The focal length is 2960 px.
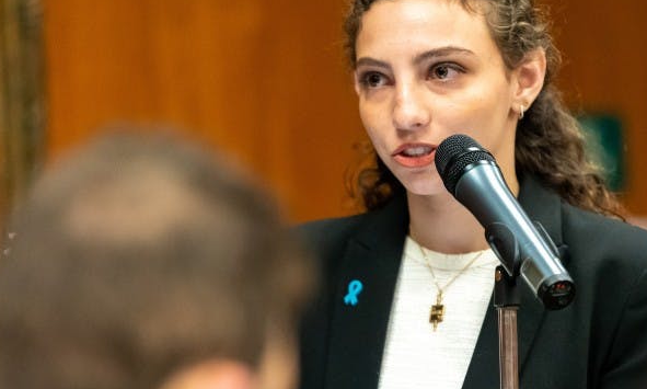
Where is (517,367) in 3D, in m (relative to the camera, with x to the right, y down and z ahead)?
(0.31, 0.28, 4.76)

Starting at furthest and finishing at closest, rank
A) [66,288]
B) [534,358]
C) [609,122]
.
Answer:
[609,122] → [534,358] → [66,288]

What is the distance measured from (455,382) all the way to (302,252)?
3.05 m

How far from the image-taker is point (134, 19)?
33.7 feet

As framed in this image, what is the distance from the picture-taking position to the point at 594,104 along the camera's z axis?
47.4 ft

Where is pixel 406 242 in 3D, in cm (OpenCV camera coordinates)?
(17, 10, 615)

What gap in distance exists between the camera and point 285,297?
8.54 feet

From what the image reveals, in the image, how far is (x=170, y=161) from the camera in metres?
2.52

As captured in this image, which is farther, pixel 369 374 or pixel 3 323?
pixel 369 374

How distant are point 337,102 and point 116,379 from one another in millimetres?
9101

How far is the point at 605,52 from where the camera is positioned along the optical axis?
14597 millimetres

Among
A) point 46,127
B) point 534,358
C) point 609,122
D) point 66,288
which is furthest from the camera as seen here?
point 609,122

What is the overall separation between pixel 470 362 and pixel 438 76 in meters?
0.56

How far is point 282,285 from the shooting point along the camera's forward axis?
259cm

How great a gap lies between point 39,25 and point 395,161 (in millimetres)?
3969

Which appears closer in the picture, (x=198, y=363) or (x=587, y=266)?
(x=198, y=363)

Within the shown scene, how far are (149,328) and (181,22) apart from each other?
8183 millimetres

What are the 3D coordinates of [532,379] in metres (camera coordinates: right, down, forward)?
(0.40, 0.35, 5.58)

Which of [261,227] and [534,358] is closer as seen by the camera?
[261,227]

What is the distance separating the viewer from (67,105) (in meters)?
9.87

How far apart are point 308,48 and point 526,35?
208 inches

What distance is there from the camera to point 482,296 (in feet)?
19.2

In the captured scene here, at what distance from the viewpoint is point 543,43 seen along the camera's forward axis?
617 cm
